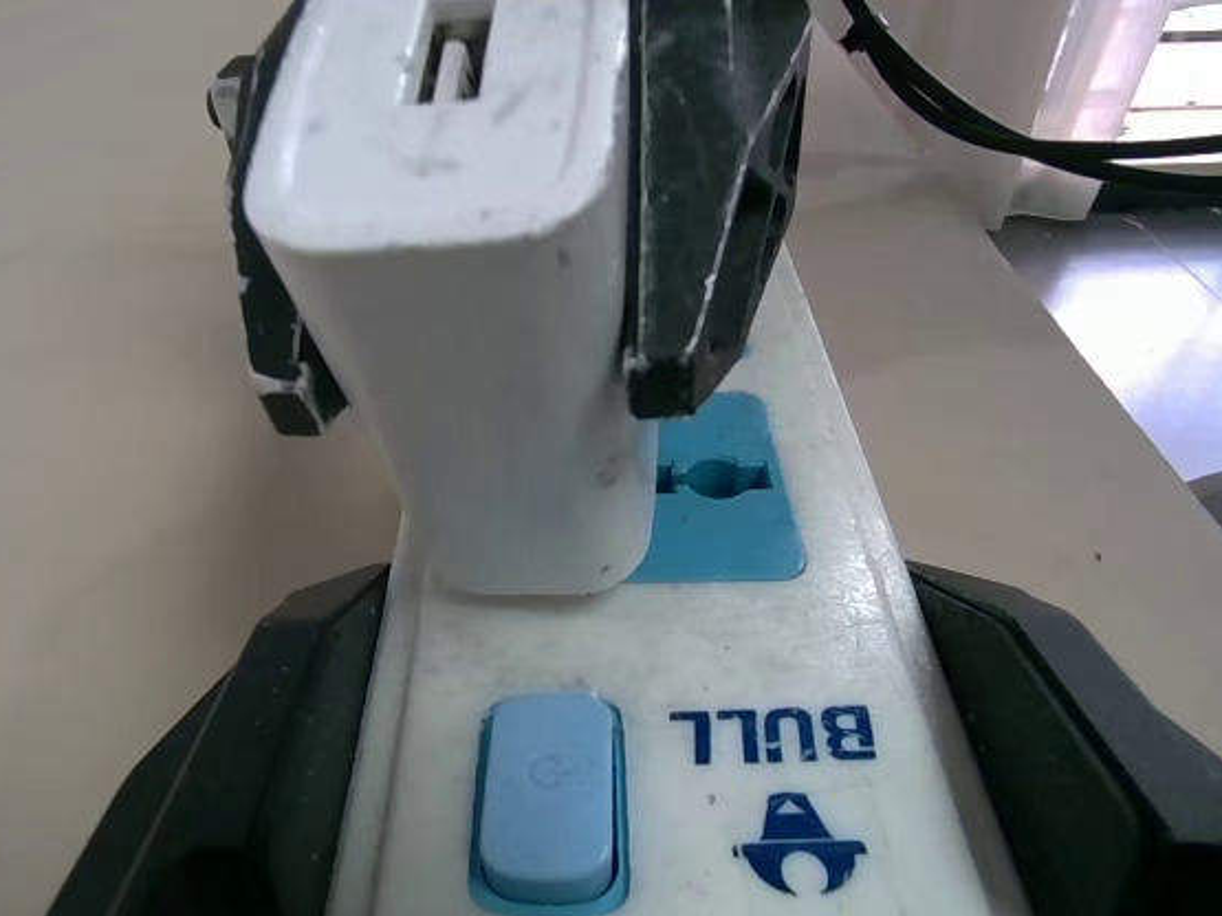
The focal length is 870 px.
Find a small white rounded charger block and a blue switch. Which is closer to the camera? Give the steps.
Small white rounded charger block: at (434, 199), depth: about 5.2 cm
Blue switch: at (547, 798), depth: about 7.3 cm
Comparison: 5.2 < 7.3
Answer: small white rounded charger block
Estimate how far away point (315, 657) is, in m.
0.078
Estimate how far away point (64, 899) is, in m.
0.058
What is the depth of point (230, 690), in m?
0.073
